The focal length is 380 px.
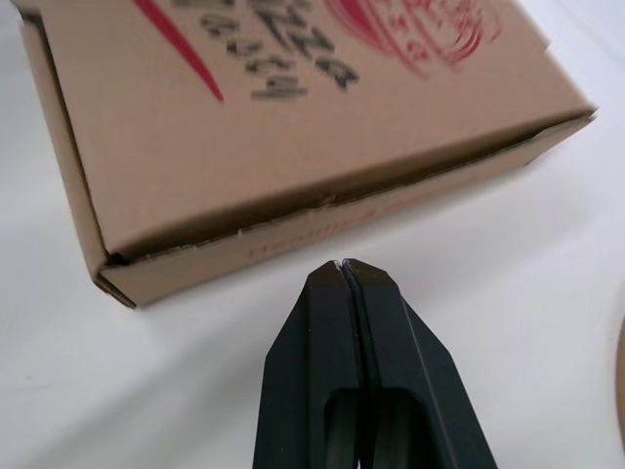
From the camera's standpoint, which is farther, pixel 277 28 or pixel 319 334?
pixel 277 28

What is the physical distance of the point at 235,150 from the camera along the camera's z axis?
10.4cm

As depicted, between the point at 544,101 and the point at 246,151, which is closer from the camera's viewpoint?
the point at 246,151

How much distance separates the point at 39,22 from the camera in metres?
0.114

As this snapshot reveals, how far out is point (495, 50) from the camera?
0.502 feet

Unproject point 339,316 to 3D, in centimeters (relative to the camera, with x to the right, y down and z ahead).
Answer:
(0.5, 1.4, 6.8)

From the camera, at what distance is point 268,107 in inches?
4.42

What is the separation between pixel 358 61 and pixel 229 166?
0.063 m

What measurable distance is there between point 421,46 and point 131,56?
0.101 m

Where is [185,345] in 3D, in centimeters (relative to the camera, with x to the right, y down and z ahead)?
(-4.4, 3.7, 13.0)

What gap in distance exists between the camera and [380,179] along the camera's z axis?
0.401 ft

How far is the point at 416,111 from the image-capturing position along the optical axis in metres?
0.128

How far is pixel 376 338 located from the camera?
0.064 metres

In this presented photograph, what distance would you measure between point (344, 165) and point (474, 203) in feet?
0.303

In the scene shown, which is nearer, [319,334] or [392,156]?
[319,334]

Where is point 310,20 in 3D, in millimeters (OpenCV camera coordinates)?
(-1, -75, 132)

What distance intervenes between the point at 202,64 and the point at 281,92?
0.081 ft

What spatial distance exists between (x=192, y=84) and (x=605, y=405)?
0.193m

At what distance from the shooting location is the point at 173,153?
0.099 m

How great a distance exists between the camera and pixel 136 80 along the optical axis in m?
0.107

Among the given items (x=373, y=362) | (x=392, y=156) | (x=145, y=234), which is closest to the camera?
(x=373, y=362)

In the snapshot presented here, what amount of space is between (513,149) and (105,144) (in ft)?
0.476

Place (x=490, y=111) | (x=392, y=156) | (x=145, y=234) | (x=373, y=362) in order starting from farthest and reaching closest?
(x=490, y=111) > (x=392, y=156) > (x=145, y=234) > (x=373, y=362)
